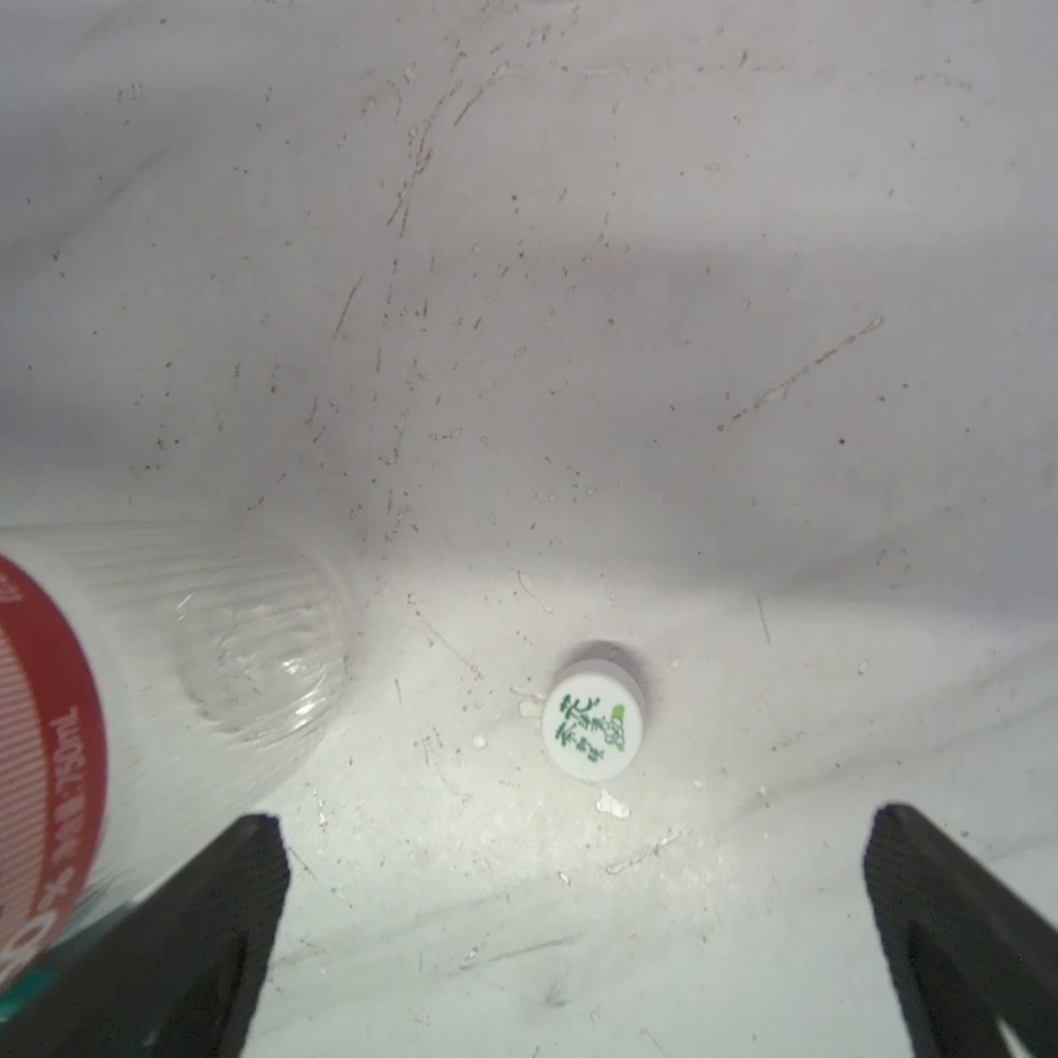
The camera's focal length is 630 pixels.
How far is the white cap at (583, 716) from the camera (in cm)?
17.9
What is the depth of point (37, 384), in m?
0.214
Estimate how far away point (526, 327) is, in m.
0.193
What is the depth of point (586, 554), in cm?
18.9
